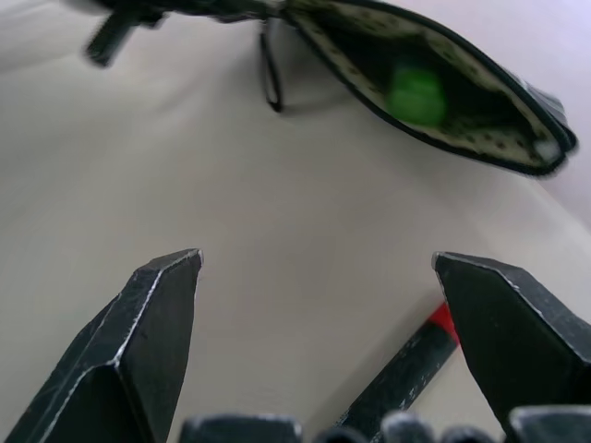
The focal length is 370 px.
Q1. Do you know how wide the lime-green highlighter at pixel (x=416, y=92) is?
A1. 3.1 cm

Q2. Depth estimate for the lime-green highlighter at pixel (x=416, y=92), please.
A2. 20.0 cm

